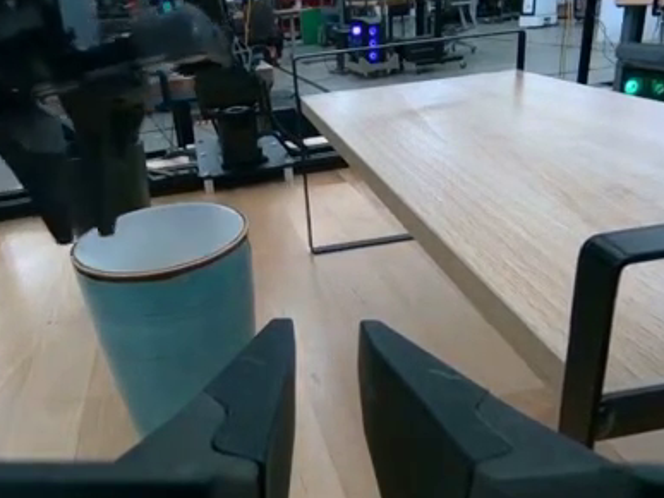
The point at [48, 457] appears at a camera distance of 30.3 centimetres.
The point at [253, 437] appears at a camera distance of 6.2 centimetres.
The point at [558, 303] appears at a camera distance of 24.8 centimetres.
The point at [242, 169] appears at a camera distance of 73.0 centimetres.
